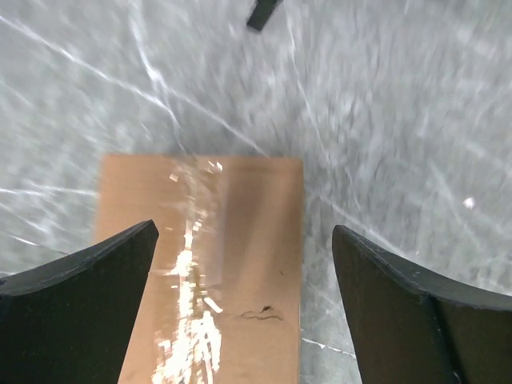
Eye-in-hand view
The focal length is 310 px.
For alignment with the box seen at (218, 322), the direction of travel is left.
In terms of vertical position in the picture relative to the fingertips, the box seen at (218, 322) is further down.
